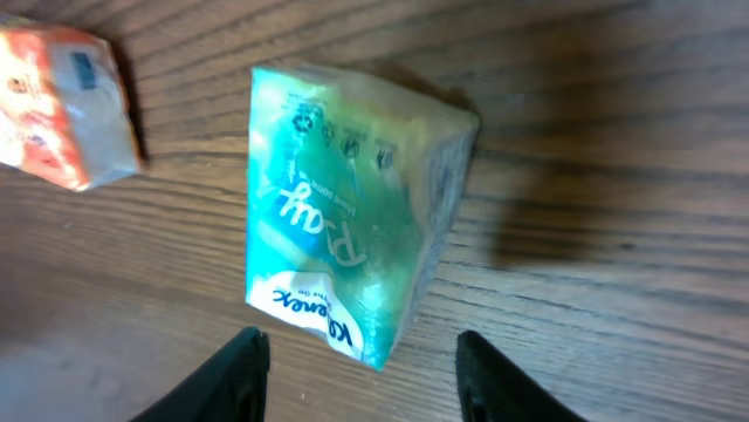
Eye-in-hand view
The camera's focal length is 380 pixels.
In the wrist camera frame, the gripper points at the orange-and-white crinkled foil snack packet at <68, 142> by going up.
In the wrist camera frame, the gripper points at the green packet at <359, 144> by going up.
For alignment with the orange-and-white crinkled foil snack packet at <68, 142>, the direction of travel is left.
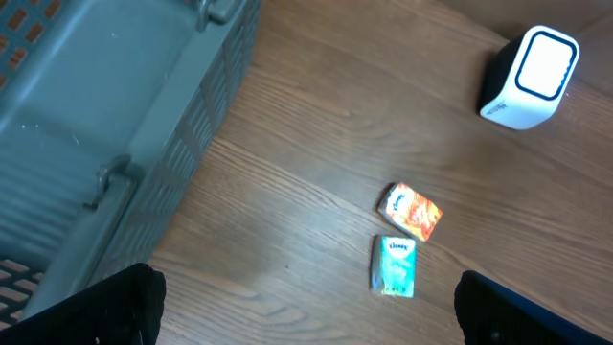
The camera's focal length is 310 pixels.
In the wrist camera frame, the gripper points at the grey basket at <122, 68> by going up.
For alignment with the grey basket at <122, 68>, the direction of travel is left.
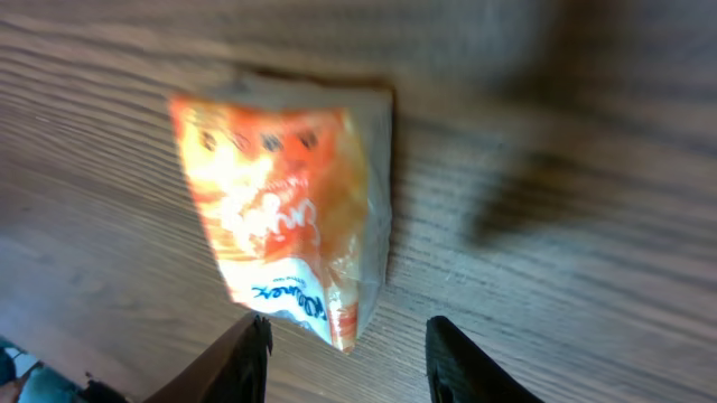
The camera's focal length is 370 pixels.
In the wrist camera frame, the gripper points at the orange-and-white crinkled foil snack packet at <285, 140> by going up.
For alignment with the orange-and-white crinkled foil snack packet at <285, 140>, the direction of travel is left.
